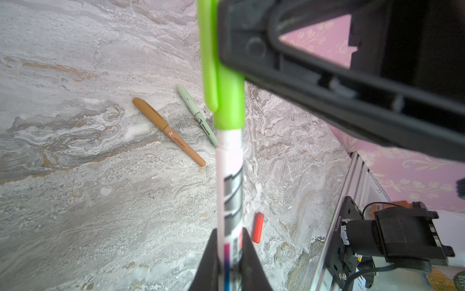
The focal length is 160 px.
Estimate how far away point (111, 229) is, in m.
0.181
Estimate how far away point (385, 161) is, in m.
0.540
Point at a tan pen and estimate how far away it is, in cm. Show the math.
Position in the image: (141, 104)
Edges: (134, 98), (204, 165)
Apparent size = sqrt((204 - 134)**2 + (165 - 98)**2) = 97 px
Actual size ~ 13.8 cm
Distance = focal length * actual size / apparent size = 160 * 13.8 / 97 = 22.8 cm
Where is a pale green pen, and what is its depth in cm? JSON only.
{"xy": [184, 94], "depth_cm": 28.7}
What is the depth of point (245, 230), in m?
0.089
